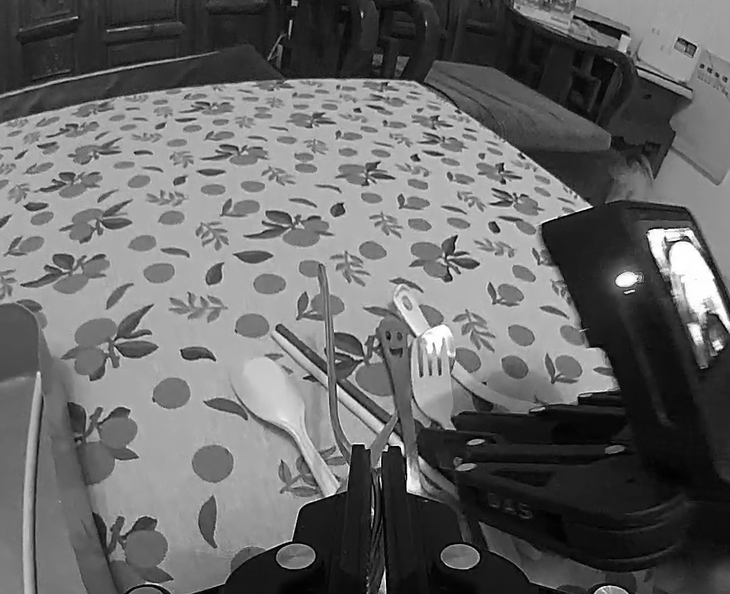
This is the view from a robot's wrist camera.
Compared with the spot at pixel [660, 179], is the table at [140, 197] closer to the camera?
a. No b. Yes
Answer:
b
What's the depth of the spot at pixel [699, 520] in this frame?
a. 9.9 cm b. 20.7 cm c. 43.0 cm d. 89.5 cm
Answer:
a
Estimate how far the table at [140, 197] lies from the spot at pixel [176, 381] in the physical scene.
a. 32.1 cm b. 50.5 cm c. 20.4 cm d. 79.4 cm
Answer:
c
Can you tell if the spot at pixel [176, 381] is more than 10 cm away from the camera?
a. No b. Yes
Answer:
b
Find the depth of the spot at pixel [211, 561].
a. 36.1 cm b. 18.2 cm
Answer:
b
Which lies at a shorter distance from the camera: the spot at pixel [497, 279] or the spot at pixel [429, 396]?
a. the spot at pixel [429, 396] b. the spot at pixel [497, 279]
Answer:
a
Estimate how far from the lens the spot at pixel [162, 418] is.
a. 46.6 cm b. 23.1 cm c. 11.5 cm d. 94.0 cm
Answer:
b
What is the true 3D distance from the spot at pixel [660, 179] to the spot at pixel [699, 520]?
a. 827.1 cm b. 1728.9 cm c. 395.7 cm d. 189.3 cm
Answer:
d
